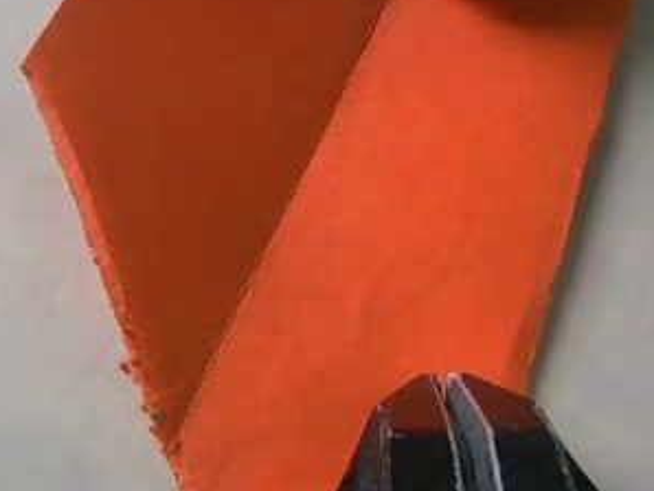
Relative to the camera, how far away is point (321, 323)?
0.107m

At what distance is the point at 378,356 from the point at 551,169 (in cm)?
3.9

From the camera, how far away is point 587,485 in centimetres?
7.0

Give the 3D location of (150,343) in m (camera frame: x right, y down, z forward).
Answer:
(-0.021, 0.012, 0.103)

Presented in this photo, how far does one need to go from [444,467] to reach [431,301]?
0.039 metres

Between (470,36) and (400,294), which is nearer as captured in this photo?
(400,294)

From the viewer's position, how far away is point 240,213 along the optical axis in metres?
0.114

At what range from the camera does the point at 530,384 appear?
10.5 cm

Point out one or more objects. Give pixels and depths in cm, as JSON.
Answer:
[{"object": "paper", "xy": [380, 220], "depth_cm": 11.6}]

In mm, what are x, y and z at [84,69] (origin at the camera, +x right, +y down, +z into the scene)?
(-32, -23, 119)

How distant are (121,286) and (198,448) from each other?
2.2 cm

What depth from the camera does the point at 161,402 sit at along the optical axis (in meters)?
0.100

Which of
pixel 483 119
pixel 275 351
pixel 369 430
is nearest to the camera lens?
pixel 369 430

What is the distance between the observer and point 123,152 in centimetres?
11.4

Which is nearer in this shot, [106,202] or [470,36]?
[106,202]

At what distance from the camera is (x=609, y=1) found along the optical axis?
13.9 centimetres

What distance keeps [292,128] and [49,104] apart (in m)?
0.032

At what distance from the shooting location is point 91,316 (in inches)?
4.20
